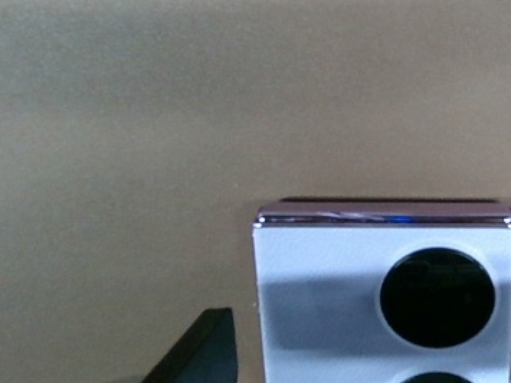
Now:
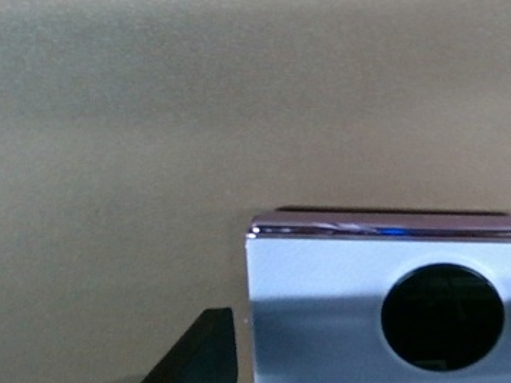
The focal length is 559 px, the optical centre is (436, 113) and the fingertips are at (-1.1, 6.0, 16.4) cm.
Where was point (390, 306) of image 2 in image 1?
[388, 287]
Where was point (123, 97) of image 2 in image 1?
[134, 98]
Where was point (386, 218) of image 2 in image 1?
[384, 206]
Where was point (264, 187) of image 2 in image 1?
[268, 180]
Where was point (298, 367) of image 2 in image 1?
[305, 346]
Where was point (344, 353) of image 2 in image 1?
[347, 331]
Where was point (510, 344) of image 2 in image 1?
[501, 322]
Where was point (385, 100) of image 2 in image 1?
[380, 96]
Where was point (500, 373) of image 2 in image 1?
[492, 349]
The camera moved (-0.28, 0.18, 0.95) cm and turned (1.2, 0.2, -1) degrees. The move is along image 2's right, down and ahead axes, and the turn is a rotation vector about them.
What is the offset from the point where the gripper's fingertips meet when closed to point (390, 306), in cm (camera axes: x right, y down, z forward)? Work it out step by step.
Match in image 1: (388, 287)
Lens distortion: small
With the camera's turn undone = (388, 287) rotated by (-1.2, -0.2, 1) degrees = (383, 299)
Disparity in x = 383 − 390 = -7 px, too small to triangulate
Estimated depth ≈ 14.1 cm
Right of the camera = (x − centre x) × depth ÷ focal length = (390 − 436) × 14.1 ÷ 559 = -1.2 cm
Down from the camera = (y − centre y) × depth ÷ focal length = (306 − 113) × 14.1 ÷ 559 = 4.9 cm
From the fingertips = (right, down, depth) − fingertips = (-1.2, 4.9, 14.1) − (-1.1, 6.0, 16.4) = (-0.1, -1.1, -2.3) cm
If I closed now, would that point be between the fingertips? maybe
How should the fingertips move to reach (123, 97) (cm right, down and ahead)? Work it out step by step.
Match in image 1: (134, 98)
Lens distortion: small
With the camera's turn undone = (134, 98) rotated by (-1.2, -0.2, 1) degrees = (132, 104)
Disparity in x = 132 − 123 = 9 px, too small to triangulate
Estimated depth ≈ 14.5 cm
Right of the camera = (x − centre x) × depth ÷ focal length = (123 − 436) × 14.5 ÷ 559 = -8.1 cm
Down from the camera = (y − centre y) × depth ÷ focal length = (97 − 113) × 14.5 ÷ 559 = -0.4 cm
From the fingertips = (right, down, depth) − fingertips = (-8.1, -0.4, 14.5) − (-1.1, 6.0, 16.4) = (-7.0, -6.4, -1.9) cm
If I closed now, would that point be between the fingertips? no
